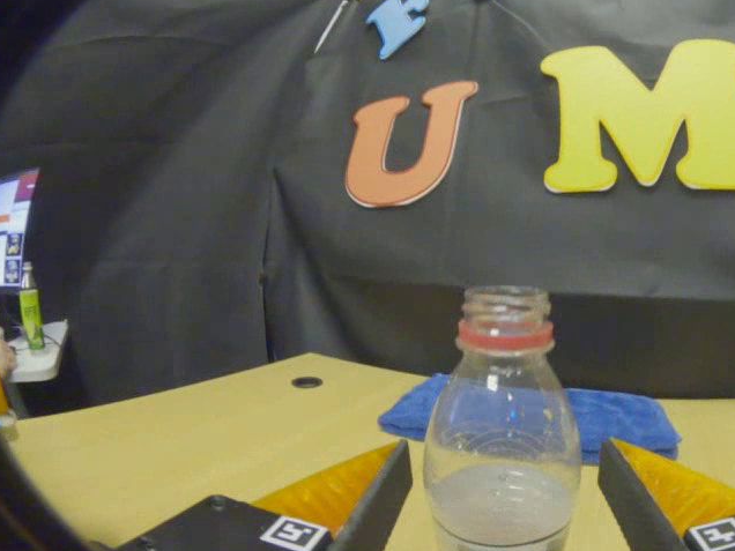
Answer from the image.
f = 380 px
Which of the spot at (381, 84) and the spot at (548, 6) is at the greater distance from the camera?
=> It would be the spot at (381, 84).
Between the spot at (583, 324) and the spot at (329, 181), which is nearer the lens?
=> The spot at (583, 324) sits closer.
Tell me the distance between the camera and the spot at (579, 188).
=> Depth: 477 millimetres.
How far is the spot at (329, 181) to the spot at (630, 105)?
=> It's about 692 millimetres.
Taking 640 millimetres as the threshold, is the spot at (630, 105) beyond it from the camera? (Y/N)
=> N
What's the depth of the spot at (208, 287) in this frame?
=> The spot at (208, 287) sits about 966 millimetres away.
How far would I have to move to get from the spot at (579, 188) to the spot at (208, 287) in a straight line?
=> My estimate is 922 millimetres.
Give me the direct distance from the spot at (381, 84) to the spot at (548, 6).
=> ~467 millimetres
